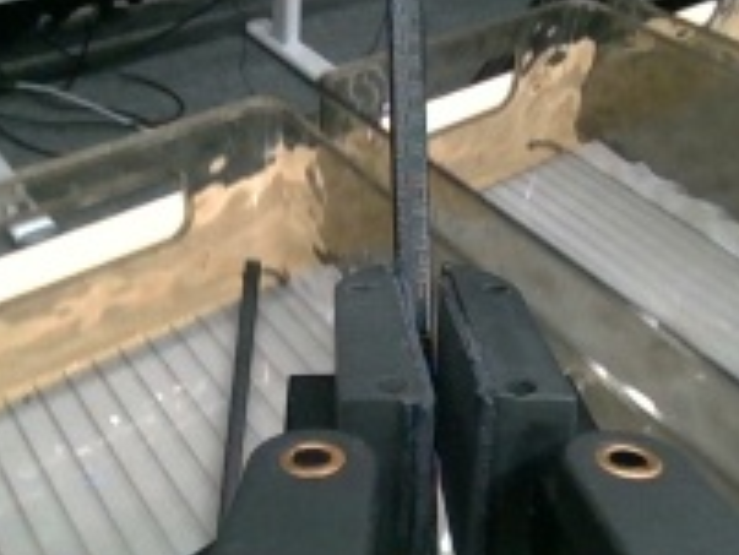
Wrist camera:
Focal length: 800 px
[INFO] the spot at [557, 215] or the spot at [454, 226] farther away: spot at [557, 215]
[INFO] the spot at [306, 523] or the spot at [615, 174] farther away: spot at [615, 174]
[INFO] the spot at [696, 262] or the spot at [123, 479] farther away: spot at [696, 262]
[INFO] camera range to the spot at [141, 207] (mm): 266
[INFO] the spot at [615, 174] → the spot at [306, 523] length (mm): 357
